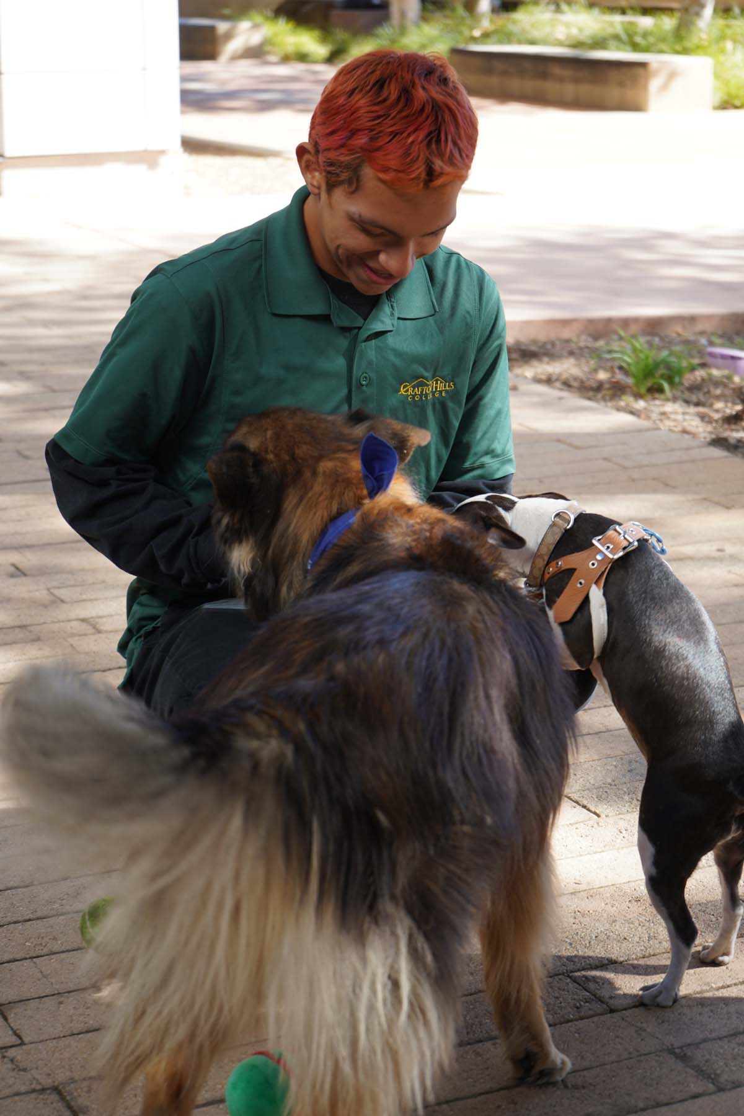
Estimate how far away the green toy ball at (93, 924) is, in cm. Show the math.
Endpoints: (107, 898), (84, 943)
True size ≈ 11.1 cm
Size in pixels = sqrt((107 - 84)^2 + (943 - 898)^2) = 51 px
Focal length ≈ 1330 px
Depth = focal length * true size / size in pixels = 1330 * 11.1 / 51 = 289.5 cm
